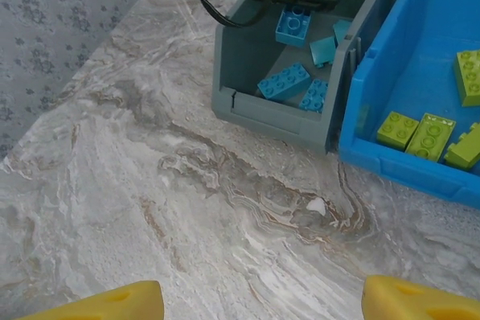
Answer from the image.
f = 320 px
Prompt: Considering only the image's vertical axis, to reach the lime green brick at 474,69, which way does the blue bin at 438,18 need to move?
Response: Down.

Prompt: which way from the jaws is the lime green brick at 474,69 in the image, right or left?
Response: Right.

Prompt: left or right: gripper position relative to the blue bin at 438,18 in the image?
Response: Left.

